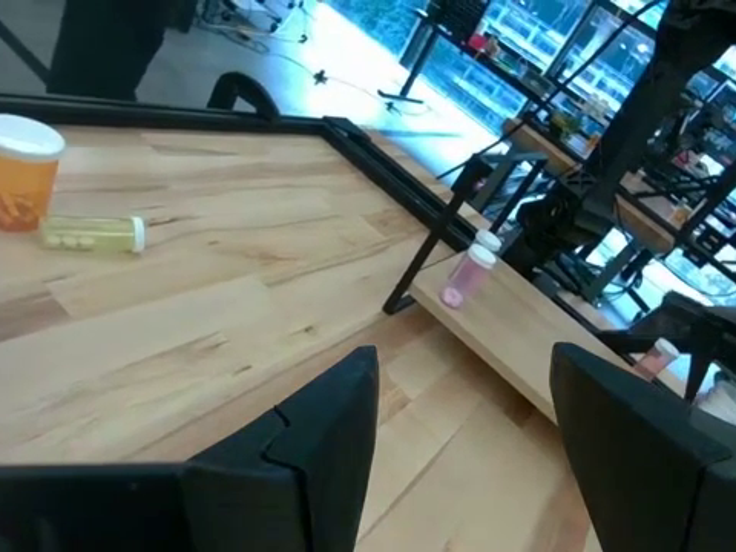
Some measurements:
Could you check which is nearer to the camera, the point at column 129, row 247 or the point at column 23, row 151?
The point at column 23, row 151
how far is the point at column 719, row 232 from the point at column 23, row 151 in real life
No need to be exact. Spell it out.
Two thousand five hundred thirty millimetres
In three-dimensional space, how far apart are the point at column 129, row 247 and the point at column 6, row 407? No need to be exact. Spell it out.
One hundred forty-eight millimetres
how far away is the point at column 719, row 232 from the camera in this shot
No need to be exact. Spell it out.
Two thousand ninety-three millimetres
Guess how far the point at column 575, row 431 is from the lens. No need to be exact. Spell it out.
Eighty-eight millimetres
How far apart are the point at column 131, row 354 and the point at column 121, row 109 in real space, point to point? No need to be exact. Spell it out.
Three hundred eight millimetres
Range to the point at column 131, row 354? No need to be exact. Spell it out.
Three hundred thirty-two millimetres
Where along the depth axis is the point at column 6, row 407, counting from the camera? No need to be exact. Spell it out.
Two hundred seventy-five millimetres
